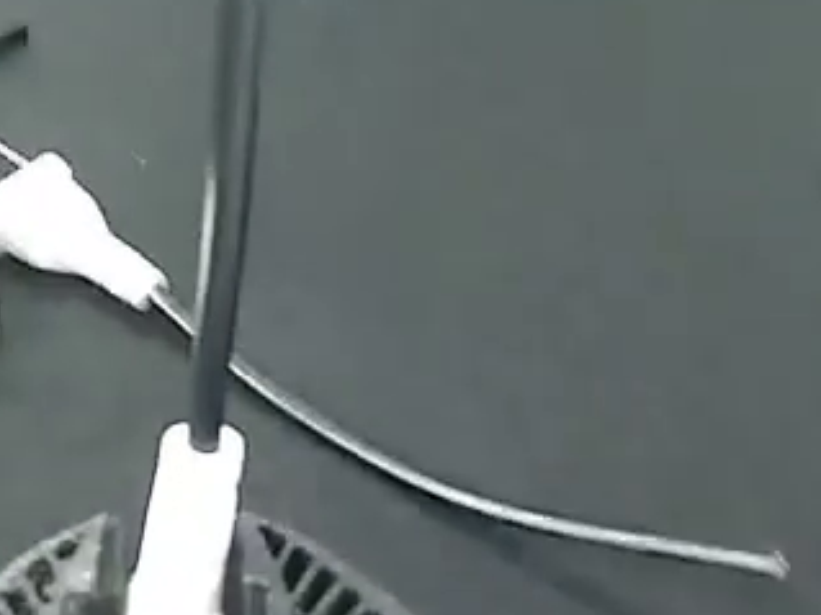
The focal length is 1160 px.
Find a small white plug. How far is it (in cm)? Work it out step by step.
Position in the image: (45, 217)
Endpoints: (21, 259), (91, 198)
Span in the image = √((91 - 21)² + (259 - 198)²) = 93 px
Actual span ≈ 1.8 cm
Distance from the camera = focal length × actual span / span in the image = 1160 × 1.8 / 93 = 22.5 cm
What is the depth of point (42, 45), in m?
0.270
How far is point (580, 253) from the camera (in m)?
0.247
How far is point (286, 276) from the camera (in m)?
0.235
